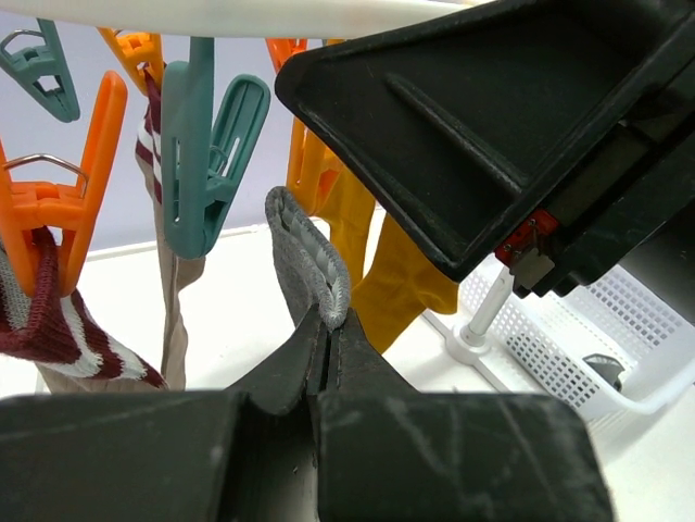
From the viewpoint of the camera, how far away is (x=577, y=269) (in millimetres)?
103

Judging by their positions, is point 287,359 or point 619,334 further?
point 619,334

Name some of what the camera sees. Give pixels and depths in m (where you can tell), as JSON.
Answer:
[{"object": "mustard sock", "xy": [396, 283]}, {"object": "ribbed grey sock", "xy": [310, 256], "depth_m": 0.146}]

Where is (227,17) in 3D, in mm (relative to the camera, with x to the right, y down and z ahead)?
(-26, -52, 89)

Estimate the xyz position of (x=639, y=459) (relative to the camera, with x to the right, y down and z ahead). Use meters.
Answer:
(0.364, 0.243, 0.531)

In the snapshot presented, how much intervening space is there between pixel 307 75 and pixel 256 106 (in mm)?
17

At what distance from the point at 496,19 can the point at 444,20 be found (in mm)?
11

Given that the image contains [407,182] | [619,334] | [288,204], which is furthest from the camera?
[619,334]

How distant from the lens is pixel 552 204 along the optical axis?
0.352 feet

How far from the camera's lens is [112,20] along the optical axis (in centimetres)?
8.1

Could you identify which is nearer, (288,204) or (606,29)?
(606,29)

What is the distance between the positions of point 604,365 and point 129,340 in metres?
0.61

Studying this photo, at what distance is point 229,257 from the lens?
0.63m

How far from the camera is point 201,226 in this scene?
0.13 metres

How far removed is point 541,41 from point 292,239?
0.304ft

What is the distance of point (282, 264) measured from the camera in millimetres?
158

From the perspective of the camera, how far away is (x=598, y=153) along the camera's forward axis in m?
0.10

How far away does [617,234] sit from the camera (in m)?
0.10
